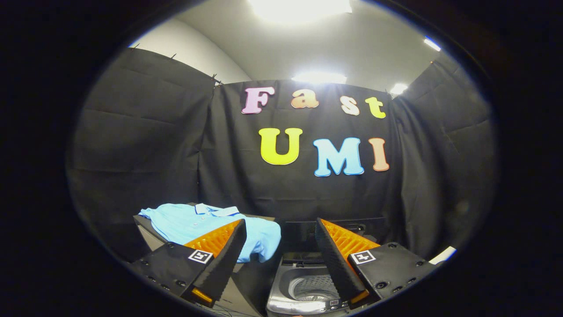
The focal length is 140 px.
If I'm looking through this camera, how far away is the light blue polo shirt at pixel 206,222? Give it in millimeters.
317
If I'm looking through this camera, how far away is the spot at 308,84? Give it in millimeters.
1163
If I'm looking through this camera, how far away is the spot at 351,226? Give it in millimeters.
398
